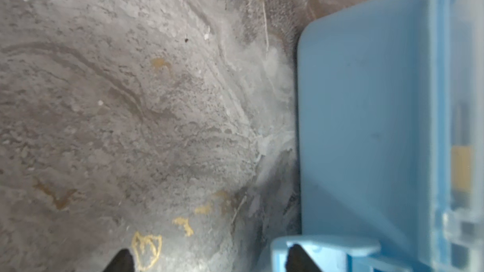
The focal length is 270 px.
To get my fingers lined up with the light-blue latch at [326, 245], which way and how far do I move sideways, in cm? Probably 5.2 cm right.
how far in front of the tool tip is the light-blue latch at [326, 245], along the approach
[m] About 0.018 m along the axis.
